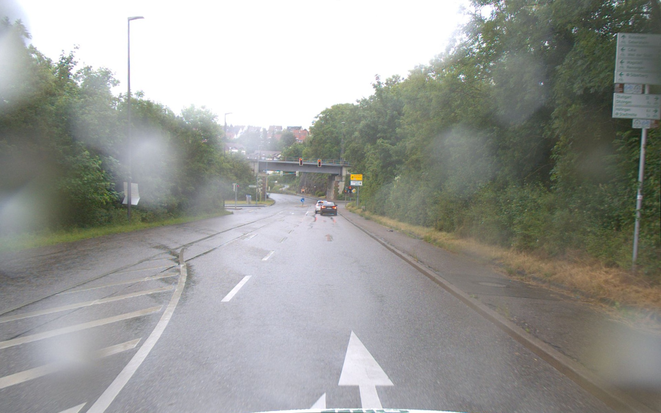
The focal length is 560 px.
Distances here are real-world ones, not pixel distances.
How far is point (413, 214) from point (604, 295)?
76.2 ft

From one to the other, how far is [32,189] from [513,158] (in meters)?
17.6

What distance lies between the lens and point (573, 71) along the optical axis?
485 inches

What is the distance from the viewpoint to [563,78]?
1269 centimetres

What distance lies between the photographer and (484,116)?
19307 millimetres

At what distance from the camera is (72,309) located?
7458 mm

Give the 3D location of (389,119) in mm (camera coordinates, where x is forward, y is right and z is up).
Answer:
(46739, 4530, 6702)

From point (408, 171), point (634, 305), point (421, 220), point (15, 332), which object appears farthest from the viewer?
point (408, 171)

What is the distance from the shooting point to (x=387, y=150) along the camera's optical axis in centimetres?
4603

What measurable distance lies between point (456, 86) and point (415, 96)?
6.63m

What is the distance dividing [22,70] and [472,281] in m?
17.4

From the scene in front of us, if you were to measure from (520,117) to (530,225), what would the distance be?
5.70m

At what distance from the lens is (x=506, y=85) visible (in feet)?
55.1

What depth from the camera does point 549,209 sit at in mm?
14293

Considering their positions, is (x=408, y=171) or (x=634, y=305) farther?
(x=408, y=171)

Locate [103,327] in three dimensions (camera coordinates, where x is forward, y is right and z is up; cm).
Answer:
(659, -276, -141)

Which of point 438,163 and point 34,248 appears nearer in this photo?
point 34,248

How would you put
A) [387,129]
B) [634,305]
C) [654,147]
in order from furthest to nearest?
1. [387,129]
2. [654,147]
3. [634,305]

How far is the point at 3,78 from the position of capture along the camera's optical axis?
18895 mm

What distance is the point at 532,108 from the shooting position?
16.2m

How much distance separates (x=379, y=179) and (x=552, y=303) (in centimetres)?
4332

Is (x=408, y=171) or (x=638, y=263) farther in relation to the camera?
(x=408, y=171)

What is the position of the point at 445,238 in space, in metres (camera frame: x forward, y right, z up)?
(21.69, 4.26, -1.31)
